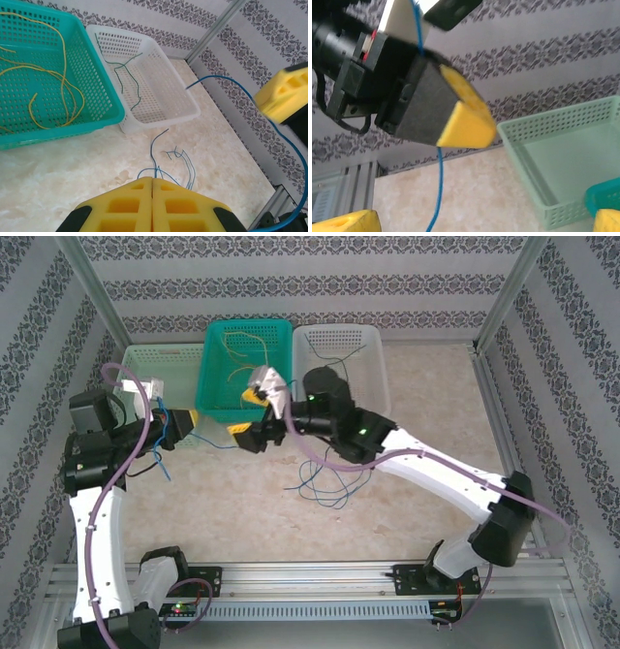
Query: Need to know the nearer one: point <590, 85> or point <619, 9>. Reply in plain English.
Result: Weighing point <590, 85> against point <619, 9> for camera distance, the nearer is point <619, 9>.
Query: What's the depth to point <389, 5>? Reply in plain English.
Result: The camera's distance to point <389, 5> comes out to 17.9 cm.
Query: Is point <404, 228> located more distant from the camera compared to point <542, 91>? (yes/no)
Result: No
